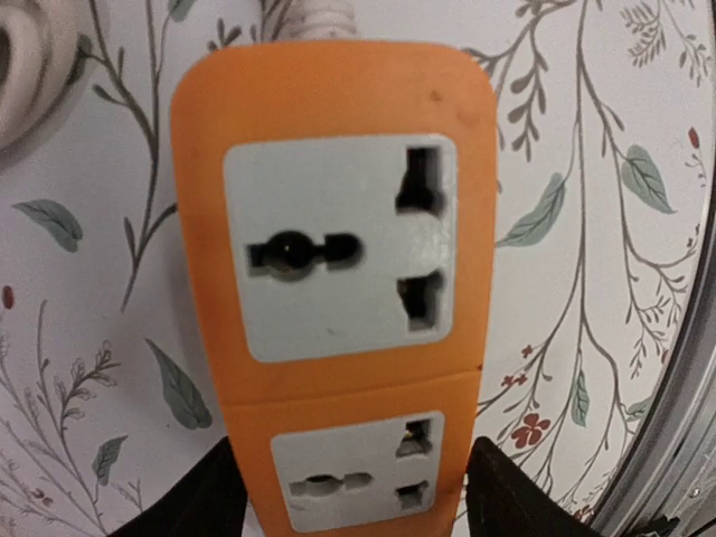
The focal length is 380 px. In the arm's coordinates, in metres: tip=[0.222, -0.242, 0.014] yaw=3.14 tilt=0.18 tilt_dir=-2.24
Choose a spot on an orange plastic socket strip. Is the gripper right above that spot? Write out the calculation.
Orange plastic socket strip: at (274, 92)
Spot straight below the gripper: (356, 460)
Gap right in the picture ≈ -0.014 m
Gap up in the picture ≈ 0.085 m
Picture right, in the arm's axes = (cos(yaw), sin(yaw)) = (cos(3.14), sin(3.14)) = (-1.000, 0.002)
Picture up, in the arm's axes = (-sin(yaw), cos(yaw)) = (-0.002, -1.000)
Move = gap right · picture right + gap up · picture up = -0.014 · (-1.000, 0.002) + 0.085 · (-0.002, -1.000) = (0.014, -0.085) m
New position = tip + move = (0.222, -0.242) + (0.014, -0.085) = (0.236, -0.327) m
Distance to move = √(0.014² + (-0.085)²) = 0.086 m
Lined up (within 0.02 m)? 0.086 ≥ 0.02, so no
